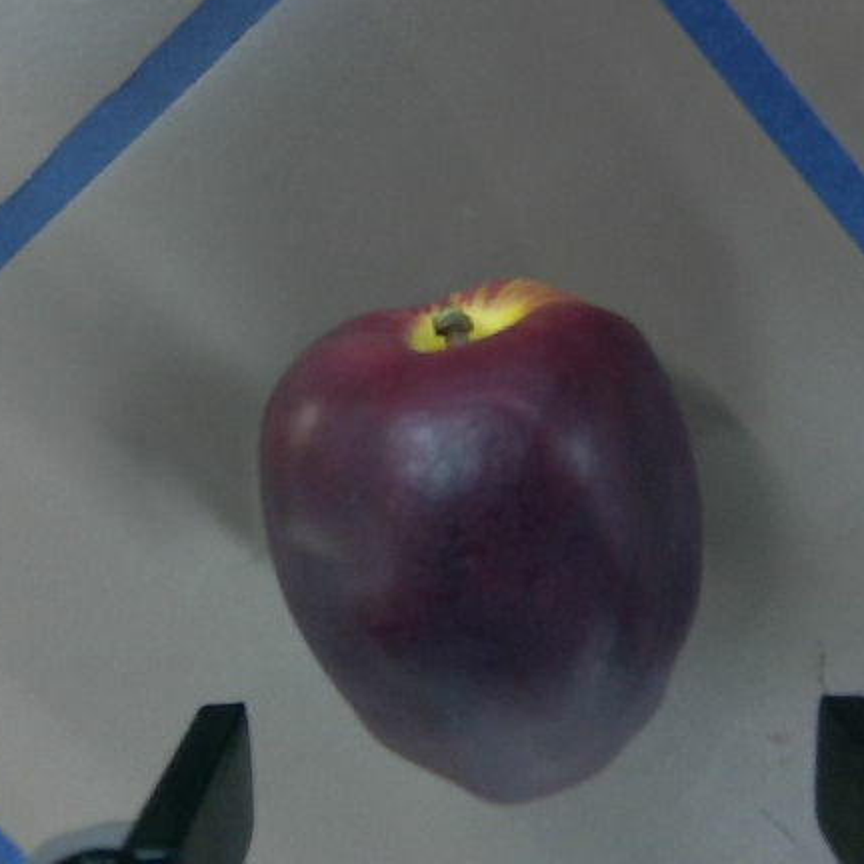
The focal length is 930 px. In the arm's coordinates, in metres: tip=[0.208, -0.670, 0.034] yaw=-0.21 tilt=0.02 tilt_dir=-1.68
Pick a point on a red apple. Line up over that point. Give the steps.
Red apple: at (483, 495)
Where the gripper would land: (527, 720)
Offset right in the image: about -0.008 m
Offset up in the image: about 0.046 m
Image right, in the arm's axes = (cos(yaw), sin(yaw)) = (cos(-0.21), sin(-0.21)) = (0.978, -0.208)
Image up, in the arm's axes = (-sin(yaw), cos(yaw)) = (0.208, 0.978)
Move = offset right * image right + offset up * image up = -0.008 * (0.978, -0.208) + 0.046 * (0.208, 0.978) = (0.002, 0.047) m
New position = tip + move = (0.208, -0.670) + (0.002, 0.047) = (0.210, -0.623) m
Distance to move = sqrt(0.002^2 + 0.047^2) = 0.047 m
Lined up already (within 0.02 m)? 0.047 >= 0.02, so no
